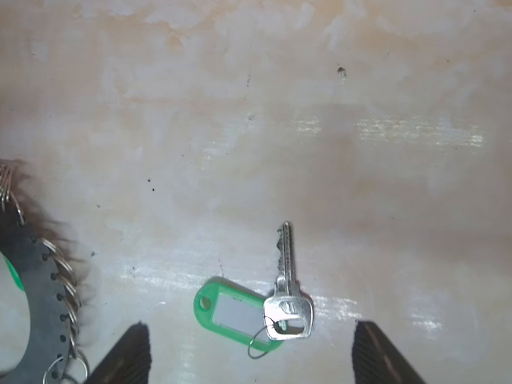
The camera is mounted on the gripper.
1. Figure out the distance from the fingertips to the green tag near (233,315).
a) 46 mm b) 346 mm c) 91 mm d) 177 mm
c
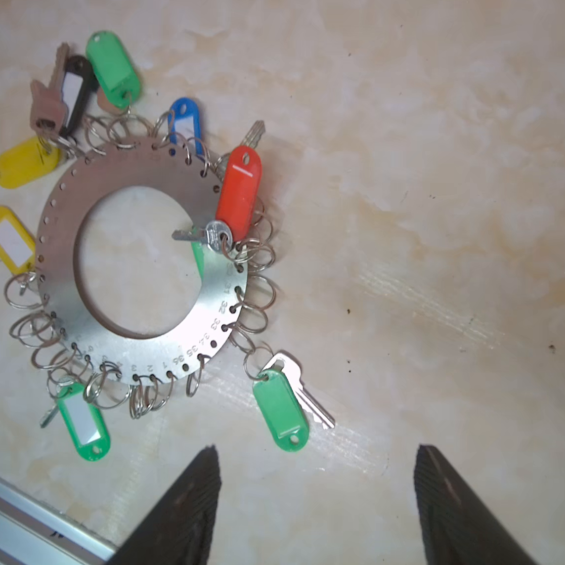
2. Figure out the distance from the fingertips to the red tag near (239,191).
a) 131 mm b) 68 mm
a
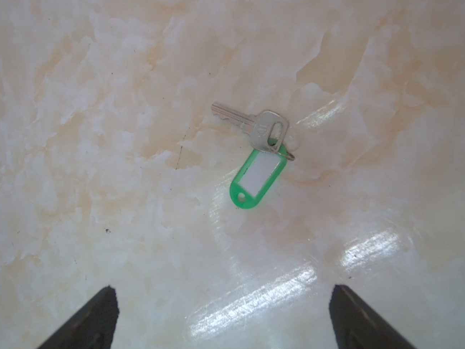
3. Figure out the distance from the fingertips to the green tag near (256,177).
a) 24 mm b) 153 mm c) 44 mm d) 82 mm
d
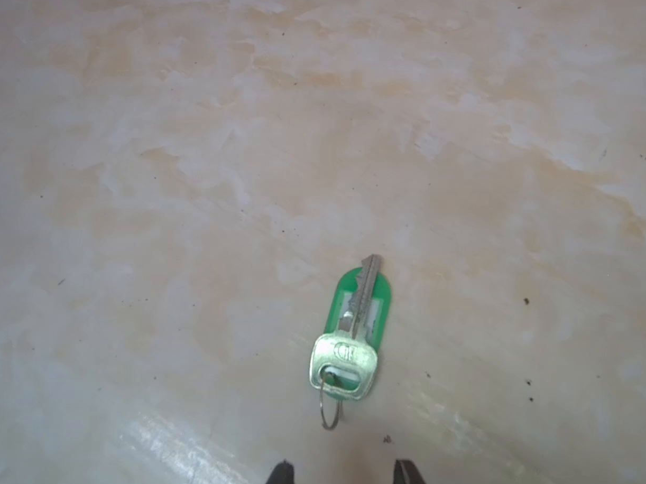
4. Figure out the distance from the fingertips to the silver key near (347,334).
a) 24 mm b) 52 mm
b
